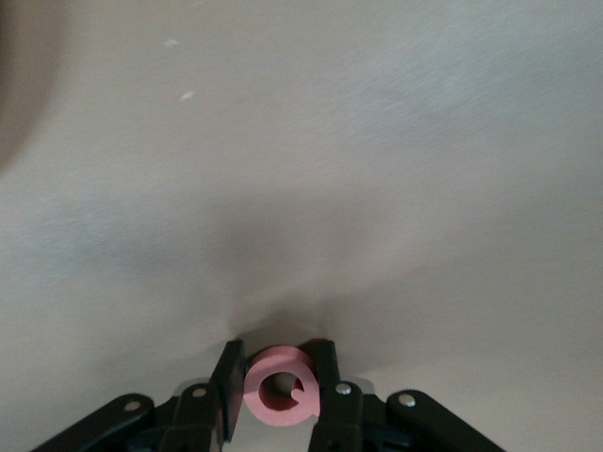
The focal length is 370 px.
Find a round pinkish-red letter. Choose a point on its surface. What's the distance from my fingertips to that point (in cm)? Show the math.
Where the fingertips would meet: pixel (279, 360), depth ≈ 16.4 cm
Round pinkish-red letter: pixel (256, 391), depth ≈ 15.3 cm
Ahead = object depth − fingertip depth = 15.3 − 16.4 = -1.1 cm
Right of the fingertips ≈ -0.9 cm
Down from the fingertips ≈ 0.9 cm
Straight-line distance = √(ahead² + right² + down²) = √((-1.1)² + (-0.9)² + 0.9²) = 1.7 cm
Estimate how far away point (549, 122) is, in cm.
14.5
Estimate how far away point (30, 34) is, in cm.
14.1
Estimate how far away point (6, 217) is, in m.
0.15
